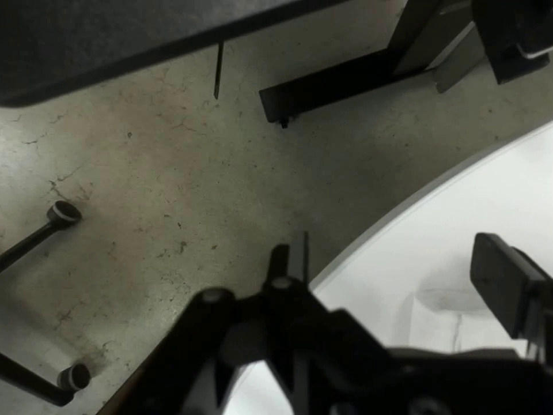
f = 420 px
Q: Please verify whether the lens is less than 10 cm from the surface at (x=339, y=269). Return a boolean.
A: false
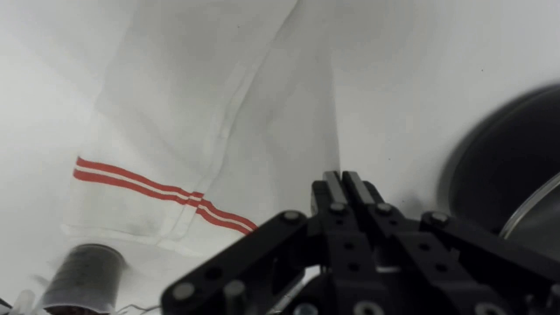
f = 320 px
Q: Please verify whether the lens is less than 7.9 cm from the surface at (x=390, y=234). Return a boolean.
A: false
